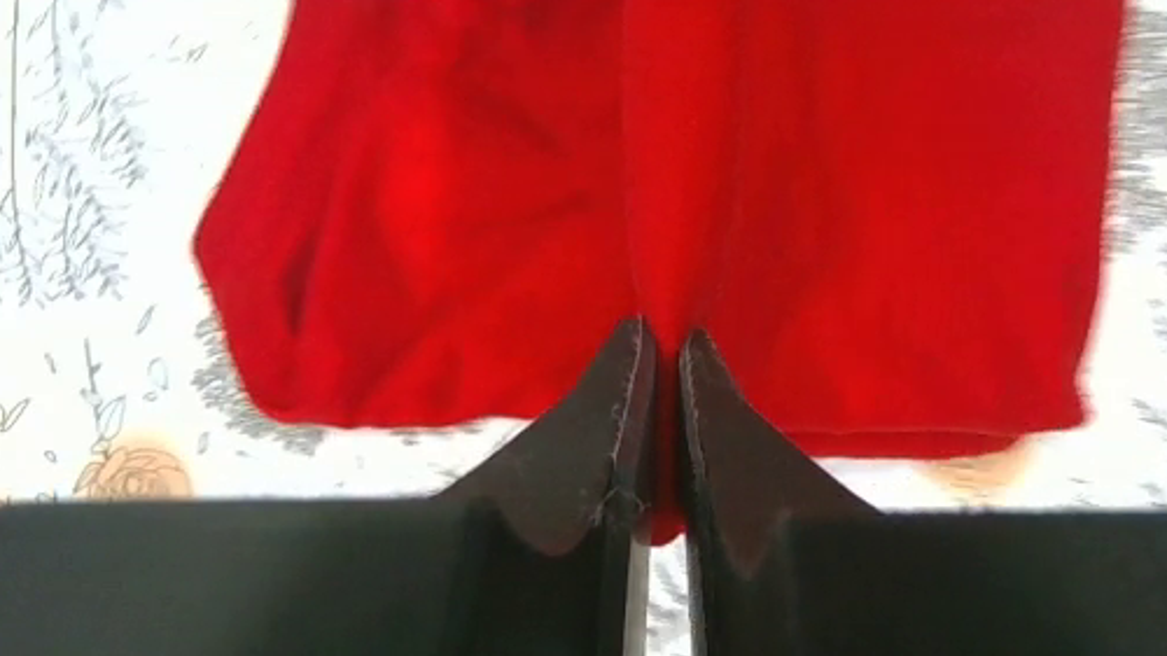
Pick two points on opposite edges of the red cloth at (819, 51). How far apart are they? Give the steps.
True size ≈ 24.0 cm
Edge pixels: (292, 19), (1112, 70)
Size in pixels = √((1112 − 292)² + (70 − 19)²) = 822 px
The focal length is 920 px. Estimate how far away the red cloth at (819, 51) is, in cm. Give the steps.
Depth = focal length × true size / size in pixels = 920 × 24.0 / 822 = 26.9 cm
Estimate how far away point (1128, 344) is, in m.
0.28
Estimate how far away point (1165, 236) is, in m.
0.29
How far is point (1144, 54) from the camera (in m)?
0.29
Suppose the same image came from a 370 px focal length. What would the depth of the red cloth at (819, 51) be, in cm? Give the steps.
Depth = focal length × true size / size in pixels = 370 × 24.0 / 822 = 10.8 cm
